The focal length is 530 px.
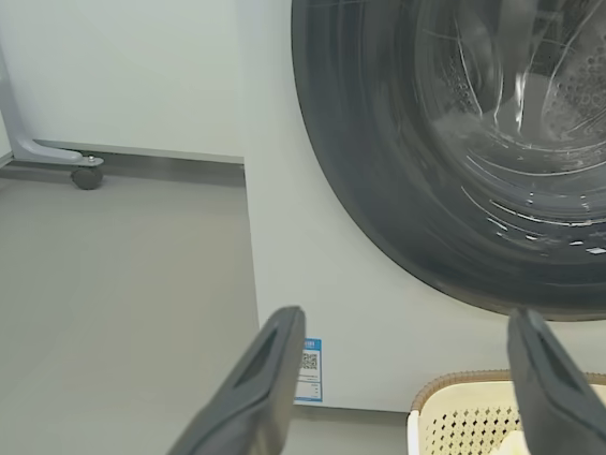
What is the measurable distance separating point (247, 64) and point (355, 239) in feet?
0.60

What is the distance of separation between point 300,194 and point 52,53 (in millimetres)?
899

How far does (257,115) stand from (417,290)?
0.748 feet

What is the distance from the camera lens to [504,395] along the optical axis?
0.54 m

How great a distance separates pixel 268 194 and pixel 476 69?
22.2 centimetres

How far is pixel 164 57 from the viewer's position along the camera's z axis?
1.14 m

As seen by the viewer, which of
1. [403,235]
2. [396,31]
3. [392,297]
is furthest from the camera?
[392,297]

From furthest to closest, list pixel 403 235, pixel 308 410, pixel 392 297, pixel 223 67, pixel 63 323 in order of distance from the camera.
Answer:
1. pixel 223 67
2. pixel 63 323
3. pixel 308 410
4. pixel 392 297
5. pixel 403 235

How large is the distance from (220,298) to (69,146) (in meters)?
0.63

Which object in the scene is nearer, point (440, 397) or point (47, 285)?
point (440, 397)

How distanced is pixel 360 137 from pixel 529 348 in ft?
1.20

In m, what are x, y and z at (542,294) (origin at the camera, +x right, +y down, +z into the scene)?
(0.221, 0.063, 0.463)

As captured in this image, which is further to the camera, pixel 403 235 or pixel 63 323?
pixel 63 323

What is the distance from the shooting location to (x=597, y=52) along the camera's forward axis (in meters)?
0.44

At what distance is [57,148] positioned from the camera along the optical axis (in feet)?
4.21

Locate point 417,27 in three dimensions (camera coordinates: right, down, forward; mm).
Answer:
(90, -158, 413)

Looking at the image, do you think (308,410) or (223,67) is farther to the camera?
(223,67)

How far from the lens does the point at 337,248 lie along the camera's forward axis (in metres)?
0.52

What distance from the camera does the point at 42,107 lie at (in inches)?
48.96

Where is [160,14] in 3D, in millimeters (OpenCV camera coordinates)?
(-269, -409, 1096)

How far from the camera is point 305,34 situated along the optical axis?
0.41m

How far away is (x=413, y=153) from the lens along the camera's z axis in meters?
0.45

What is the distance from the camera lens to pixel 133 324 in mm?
841
